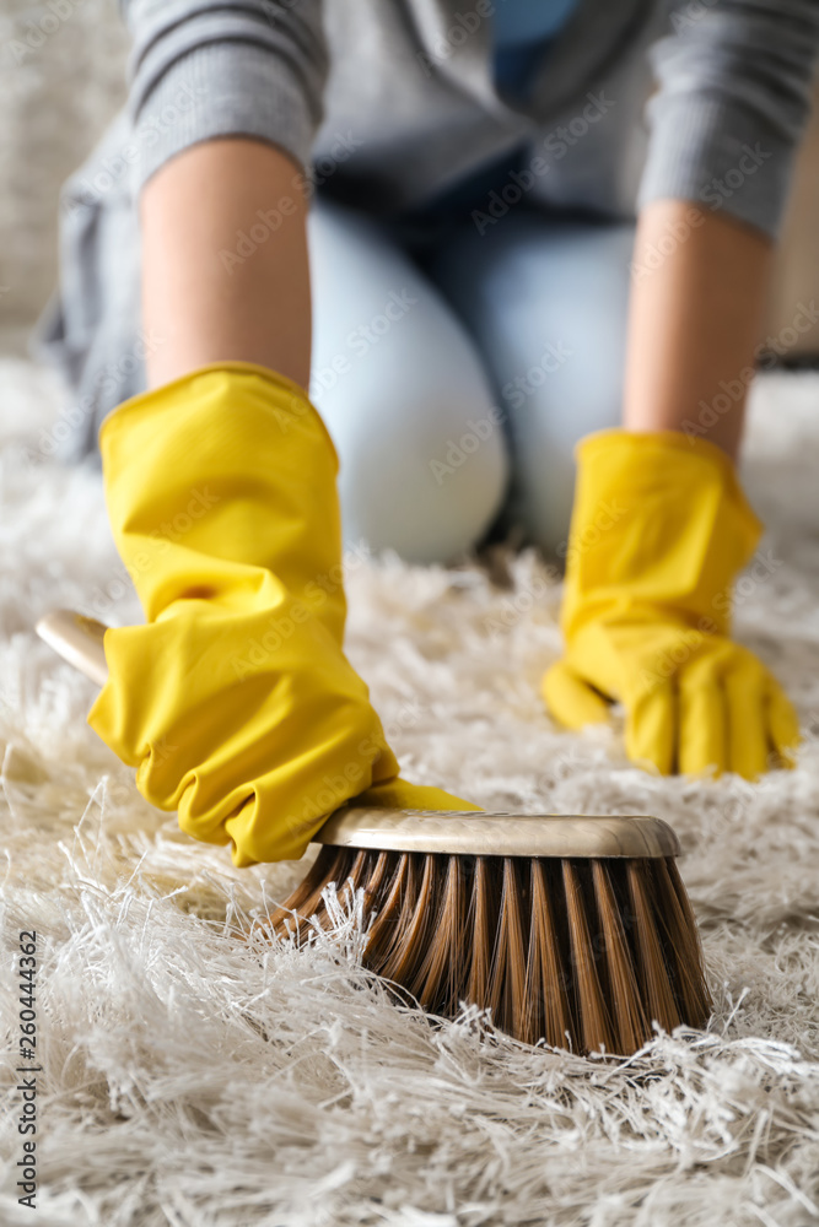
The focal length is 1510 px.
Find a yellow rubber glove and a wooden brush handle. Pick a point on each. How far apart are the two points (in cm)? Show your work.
Yellow rubber glove: pixel (236, 616), depth ≈ 63.0 cm
Wooden brush handle: pixel (425, 821), depth ≈ 58.6 cm
Difference in the image plane ≈ 11.2 cm
Depth difference = 63.0 - 58.6 = 4.4 cm
Distance = √(difference in the image plane² + depth difference²) = √(11.2² + 4.4²) = 12.0 cm
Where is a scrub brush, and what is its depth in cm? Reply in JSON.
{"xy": [499, 909], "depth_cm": 58.0}
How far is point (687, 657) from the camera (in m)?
0.812
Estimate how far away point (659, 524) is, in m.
0.866
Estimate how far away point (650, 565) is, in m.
0.871
